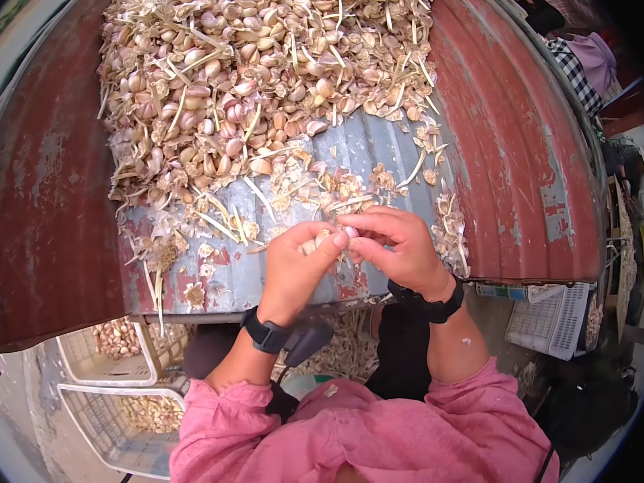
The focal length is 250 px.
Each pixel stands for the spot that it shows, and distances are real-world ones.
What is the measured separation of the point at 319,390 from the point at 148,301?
0.35 m

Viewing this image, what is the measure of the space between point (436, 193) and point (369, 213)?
225 mm

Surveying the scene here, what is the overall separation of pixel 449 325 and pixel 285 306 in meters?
0.19

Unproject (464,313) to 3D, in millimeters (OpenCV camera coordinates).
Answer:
(172, 85, 253)

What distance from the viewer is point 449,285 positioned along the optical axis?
0.24m

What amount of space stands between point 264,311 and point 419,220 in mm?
180

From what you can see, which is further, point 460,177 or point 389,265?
point 460,177

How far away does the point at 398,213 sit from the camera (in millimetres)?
238

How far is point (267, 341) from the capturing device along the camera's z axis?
23.8cm

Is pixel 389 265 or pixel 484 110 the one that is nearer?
pixel 389 265

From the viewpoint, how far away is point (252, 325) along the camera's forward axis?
0.798ft

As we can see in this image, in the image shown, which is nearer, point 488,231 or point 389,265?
point 389,265

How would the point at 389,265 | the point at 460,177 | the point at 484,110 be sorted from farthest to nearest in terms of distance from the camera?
the point at 460,177
the point at 484,110
the point at 389,265

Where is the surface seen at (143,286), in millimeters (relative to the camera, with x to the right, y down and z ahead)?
(-273, 70, 303)

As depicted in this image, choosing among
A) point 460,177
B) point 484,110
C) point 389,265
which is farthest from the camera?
point 460,177

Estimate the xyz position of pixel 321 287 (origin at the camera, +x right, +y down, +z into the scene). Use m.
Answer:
(-0.001, 0.063, 0.340)

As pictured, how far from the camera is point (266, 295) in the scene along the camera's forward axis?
248 millimetres

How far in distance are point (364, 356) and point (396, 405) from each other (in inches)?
19.53

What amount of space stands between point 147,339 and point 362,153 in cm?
58.8

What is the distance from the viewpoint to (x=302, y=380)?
0.66 metres

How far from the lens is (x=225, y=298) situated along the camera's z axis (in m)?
0.32

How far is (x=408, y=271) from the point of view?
23.0 centimetres

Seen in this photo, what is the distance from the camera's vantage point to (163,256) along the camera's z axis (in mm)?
299
